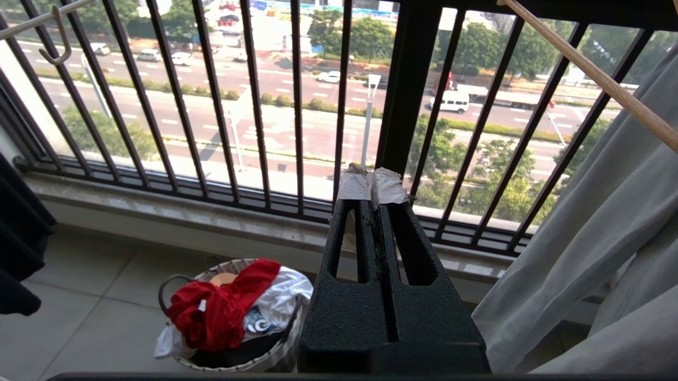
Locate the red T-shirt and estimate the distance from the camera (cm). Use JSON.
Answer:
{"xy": [220, 307], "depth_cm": 92.0}

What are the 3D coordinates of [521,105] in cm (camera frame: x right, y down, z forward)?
(45.7, -22.7, 87.8)

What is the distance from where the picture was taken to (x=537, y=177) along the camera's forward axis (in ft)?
3.369

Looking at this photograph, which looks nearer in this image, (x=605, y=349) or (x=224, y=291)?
(x=605, y=349)

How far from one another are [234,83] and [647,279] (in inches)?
39.45

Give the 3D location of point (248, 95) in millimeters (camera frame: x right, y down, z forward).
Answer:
(-282, -296, 1029)

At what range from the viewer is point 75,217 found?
150.2 cm

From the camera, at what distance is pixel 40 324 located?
4.255 feet

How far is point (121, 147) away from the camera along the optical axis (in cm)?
131.8

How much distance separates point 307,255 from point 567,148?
90.6 cm

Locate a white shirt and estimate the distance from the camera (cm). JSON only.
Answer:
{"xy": [278, 298], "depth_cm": 100.9}

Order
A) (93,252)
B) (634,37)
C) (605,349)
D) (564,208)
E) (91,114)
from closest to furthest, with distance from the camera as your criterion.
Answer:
(605,349), (564,208), (634,37), (91,114), (93,252)

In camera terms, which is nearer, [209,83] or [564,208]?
[564,208]

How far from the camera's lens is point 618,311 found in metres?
0.454

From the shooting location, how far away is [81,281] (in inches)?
55.82

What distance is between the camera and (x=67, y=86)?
1132 mm

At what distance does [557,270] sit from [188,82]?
1054 millimetres

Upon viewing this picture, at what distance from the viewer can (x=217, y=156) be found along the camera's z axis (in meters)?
1.240

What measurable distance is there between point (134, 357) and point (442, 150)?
1280 mm
